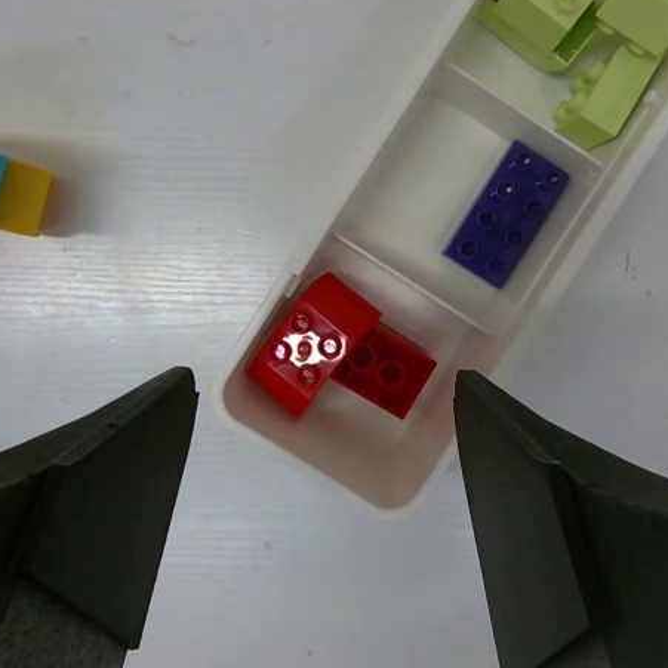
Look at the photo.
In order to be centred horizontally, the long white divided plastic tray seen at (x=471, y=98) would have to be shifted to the left.
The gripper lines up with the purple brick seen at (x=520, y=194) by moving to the right.
